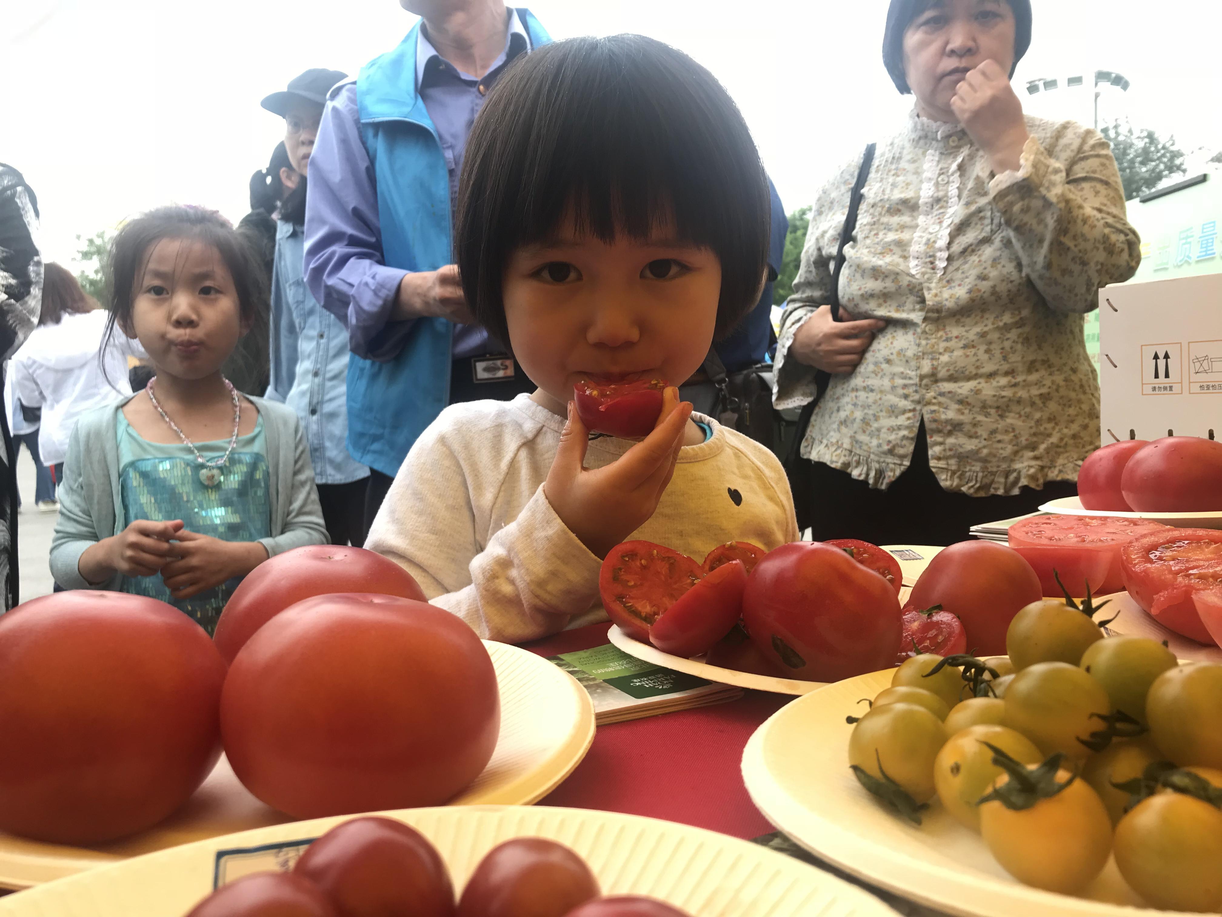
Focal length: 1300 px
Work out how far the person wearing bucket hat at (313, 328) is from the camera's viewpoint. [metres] I'd estimate 2.5 m.
